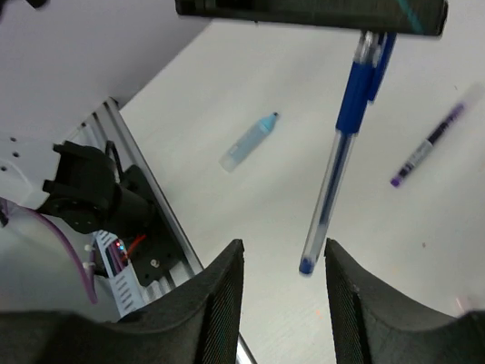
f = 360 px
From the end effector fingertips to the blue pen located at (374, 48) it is 3.5 inches.
